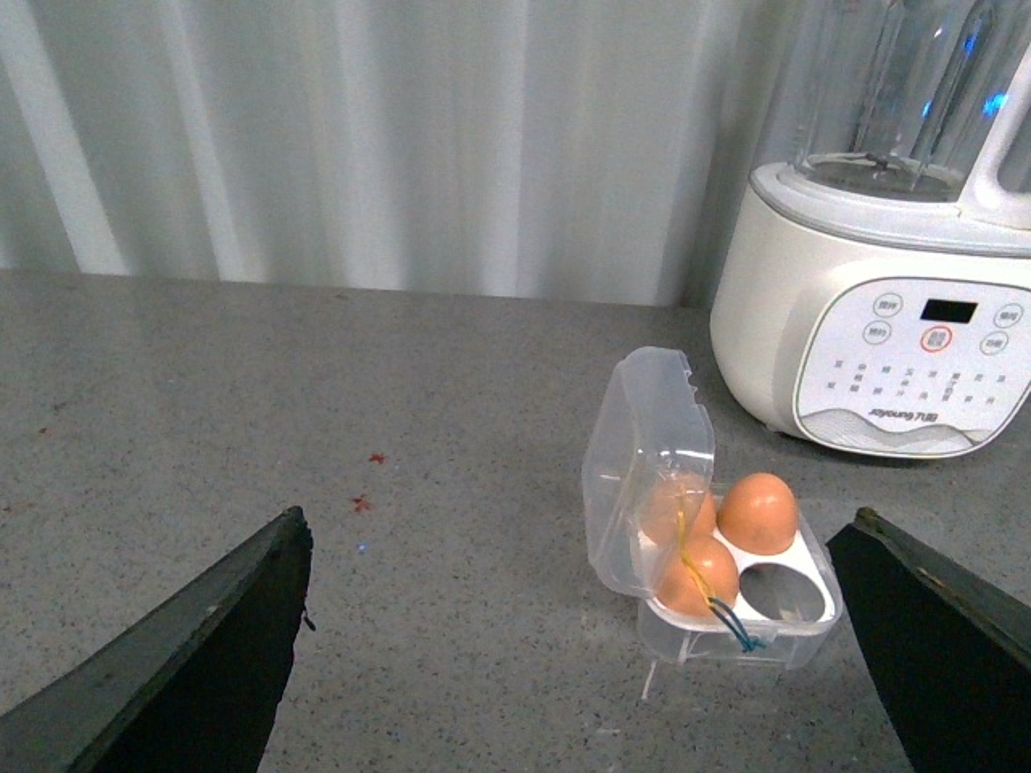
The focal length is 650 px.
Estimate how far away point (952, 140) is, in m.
0.430
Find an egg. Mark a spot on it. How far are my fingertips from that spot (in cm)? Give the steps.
Where the fingertips would meet: at (570, 531), depth ~ 10.2 cm
Egg: at (757, 519), depth ~ 34.3 cm
Ahead = object depth - fingertip depth = 34.3 - 10.2 = 24.1 cm
Right of the fingertips ~ 12.1 cm
Down from the fingertips ~ 4.4 cm
Total distance = sqrt(ahead**2 + right**2 + down**2) = sqrt(24.1**2 + 12.1**2 + 4.4**2) = 27.3 cm
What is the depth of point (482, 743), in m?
0.286
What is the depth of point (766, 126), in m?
0.497
